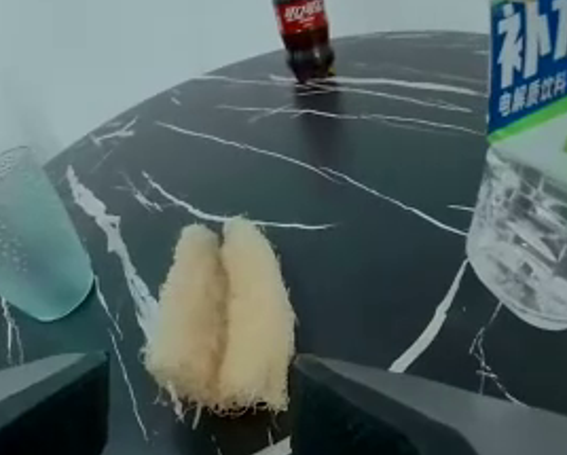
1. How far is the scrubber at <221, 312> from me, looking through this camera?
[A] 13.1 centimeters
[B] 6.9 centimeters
A
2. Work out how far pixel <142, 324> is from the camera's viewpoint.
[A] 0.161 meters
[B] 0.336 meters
A
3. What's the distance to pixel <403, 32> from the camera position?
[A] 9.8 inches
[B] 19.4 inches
B
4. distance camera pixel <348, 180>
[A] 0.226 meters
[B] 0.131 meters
A
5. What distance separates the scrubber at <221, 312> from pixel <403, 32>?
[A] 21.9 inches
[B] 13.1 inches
A
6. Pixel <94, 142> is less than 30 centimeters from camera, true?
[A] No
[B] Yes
A
